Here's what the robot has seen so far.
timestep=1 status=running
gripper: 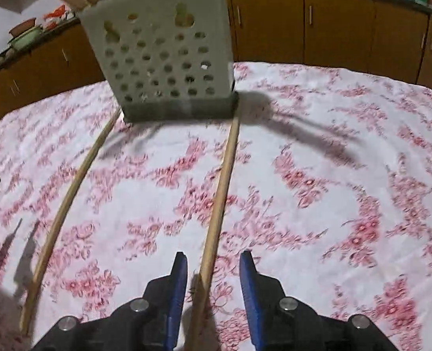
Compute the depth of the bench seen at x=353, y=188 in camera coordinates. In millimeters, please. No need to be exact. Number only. 164
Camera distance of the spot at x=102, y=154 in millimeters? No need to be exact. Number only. 232
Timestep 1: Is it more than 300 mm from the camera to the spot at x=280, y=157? no
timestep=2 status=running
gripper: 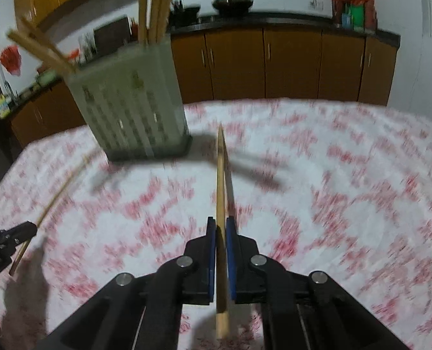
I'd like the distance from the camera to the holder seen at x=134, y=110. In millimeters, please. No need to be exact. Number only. 203
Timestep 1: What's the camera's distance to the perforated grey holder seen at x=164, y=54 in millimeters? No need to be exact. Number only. 197
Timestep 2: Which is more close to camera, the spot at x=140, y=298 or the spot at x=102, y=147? spot at x=140, y=298
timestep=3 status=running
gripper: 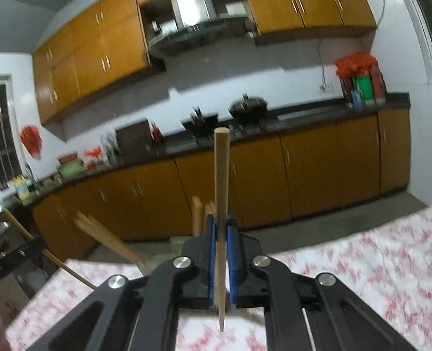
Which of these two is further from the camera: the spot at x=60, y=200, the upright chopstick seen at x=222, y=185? spot at x=60, y=200
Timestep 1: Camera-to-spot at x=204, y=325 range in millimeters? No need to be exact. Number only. 114
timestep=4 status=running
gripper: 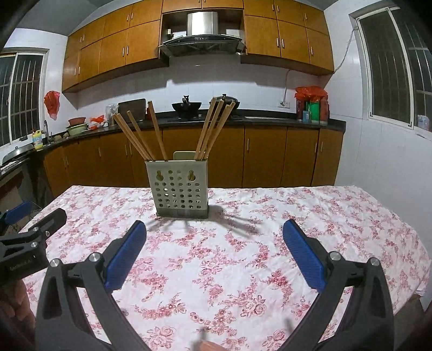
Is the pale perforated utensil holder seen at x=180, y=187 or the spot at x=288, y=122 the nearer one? pale perforated utensil holder seen at x=180, y=187
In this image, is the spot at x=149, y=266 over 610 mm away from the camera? no
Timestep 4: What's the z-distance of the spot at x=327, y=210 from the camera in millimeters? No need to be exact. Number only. 386
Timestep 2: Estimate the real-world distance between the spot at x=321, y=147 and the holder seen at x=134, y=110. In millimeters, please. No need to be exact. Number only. 238
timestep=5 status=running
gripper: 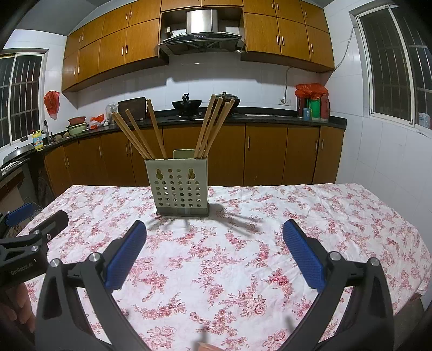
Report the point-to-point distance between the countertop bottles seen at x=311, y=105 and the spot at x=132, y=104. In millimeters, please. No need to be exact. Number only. 2236
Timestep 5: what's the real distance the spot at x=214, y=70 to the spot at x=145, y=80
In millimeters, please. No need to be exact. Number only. 897
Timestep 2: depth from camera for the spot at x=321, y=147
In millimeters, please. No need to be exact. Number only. 234
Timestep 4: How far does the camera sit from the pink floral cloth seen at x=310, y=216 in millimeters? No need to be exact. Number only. 372
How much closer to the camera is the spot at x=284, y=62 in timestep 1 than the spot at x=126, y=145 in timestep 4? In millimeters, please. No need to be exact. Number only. 220
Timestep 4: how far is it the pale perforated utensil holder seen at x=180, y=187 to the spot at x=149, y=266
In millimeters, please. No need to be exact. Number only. 177
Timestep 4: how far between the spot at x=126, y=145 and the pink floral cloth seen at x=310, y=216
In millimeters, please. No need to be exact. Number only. 1645
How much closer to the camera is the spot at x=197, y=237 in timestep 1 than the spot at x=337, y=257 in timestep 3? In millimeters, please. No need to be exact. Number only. 230
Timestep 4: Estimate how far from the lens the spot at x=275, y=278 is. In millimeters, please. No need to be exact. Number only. 219
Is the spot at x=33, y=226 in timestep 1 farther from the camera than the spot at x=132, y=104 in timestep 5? no
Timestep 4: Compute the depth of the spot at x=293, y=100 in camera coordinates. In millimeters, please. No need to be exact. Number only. 1818
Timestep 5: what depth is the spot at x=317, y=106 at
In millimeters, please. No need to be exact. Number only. 1601
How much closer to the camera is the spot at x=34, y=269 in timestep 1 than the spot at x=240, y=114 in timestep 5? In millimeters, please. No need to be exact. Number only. 1660
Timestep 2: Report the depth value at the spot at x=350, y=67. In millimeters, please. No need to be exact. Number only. 1043
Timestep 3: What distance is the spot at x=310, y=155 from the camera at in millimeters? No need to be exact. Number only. 1365
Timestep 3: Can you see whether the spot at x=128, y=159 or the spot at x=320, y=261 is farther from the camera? spot at x=128, y=159
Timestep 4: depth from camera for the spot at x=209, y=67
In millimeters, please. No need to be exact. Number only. 1699
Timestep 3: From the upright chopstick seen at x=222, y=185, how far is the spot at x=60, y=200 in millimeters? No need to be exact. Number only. 2040
